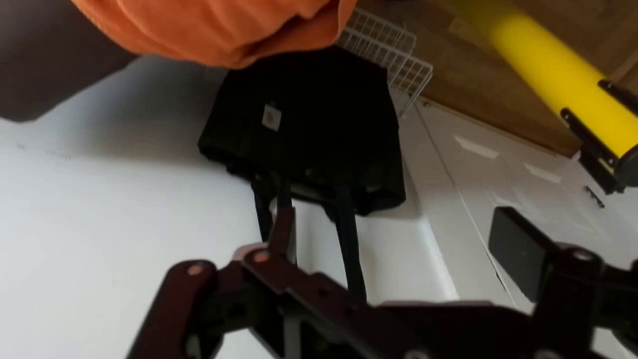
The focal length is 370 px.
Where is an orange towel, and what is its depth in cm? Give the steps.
Location: (216, 33)
Edges: (105, 33), (339, 33)
Apparent span = 339 - 105 = 234 px
Actual span ~ 25.8 cm
Distance from the camera = focal length * actual span / apparent span = 370 * 25.8 / 234 = 40.8 cm
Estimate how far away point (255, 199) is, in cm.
66.3
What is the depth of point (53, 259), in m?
0.47
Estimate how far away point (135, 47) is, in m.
0.40
